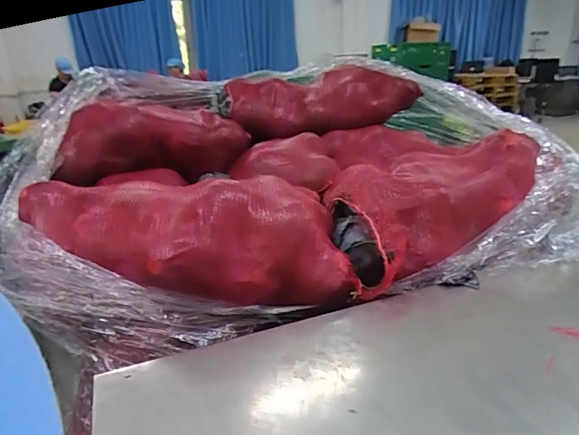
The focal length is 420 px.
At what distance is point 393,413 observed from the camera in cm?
56.5

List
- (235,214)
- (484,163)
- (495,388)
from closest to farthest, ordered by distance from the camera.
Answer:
(495,388) < (235,214) < (484,163)

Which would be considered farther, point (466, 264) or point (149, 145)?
point (149, 145)

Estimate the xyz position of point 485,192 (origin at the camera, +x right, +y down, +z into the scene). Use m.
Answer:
(0.472, -0.059, 1.010)

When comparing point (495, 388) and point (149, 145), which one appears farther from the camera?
point (149, 145)

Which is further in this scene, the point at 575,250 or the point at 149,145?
the point at 149,145

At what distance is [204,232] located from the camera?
2.689 feet

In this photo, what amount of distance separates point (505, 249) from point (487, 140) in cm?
32.0

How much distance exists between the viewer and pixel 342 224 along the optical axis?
97.0 centimetres

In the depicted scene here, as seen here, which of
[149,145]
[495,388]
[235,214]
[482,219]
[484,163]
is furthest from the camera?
[149,145]

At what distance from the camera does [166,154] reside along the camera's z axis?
1361 millimetres

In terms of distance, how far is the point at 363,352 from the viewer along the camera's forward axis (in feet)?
2.24

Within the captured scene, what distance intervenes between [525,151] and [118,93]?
1278 mm

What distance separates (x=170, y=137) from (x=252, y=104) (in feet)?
1.07

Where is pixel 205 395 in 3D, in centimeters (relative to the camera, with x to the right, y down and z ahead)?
(-12.2, 25.8, 60.4)

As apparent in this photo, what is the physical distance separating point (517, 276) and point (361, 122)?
86.5cm

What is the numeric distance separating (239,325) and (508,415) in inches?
19.57

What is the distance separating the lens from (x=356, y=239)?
93.2cm

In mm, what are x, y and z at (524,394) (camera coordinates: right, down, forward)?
(332, 250, 590)

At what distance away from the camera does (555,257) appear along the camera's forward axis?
37.84 inches

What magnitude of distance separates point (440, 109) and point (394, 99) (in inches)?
7.04

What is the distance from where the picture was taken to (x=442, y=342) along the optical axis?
0.70 m

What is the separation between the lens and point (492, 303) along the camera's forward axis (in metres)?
0.83
